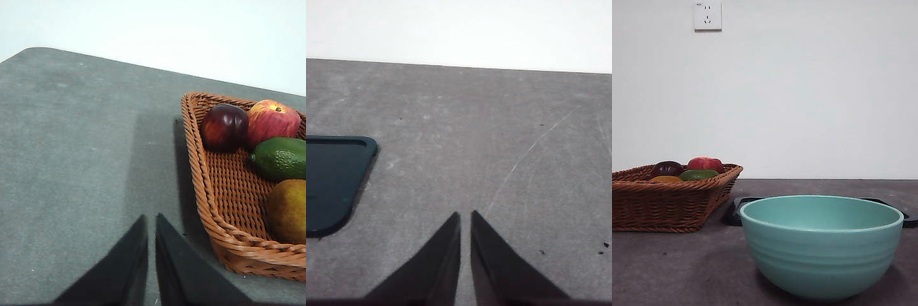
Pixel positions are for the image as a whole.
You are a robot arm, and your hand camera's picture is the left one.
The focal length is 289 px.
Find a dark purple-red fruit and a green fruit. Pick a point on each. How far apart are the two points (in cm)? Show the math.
Dark purple-red fruit: pixel (225, 126), depth ≈ 36.6 cm
Green fruit: pixel (285, 158), depth ≈ 33.3 cm
Offset in the image plane ≈ 7.3 cm
Depth offset = 36.6 - 33.3 = 3.3 cm
Distance = sqrt(offset in the image plane^2 + depth offset^2) = sqrt(7.3^2 + 3.3^2) = 8.0 cm
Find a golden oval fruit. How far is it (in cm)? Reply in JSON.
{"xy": [304, 213], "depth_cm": 25.2}
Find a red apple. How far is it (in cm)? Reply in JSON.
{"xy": [272, 123], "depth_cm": 37.1}
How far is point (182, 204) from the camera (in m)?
0.306
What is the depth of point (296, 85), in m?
0.727
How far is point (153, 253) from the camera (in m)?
0.244
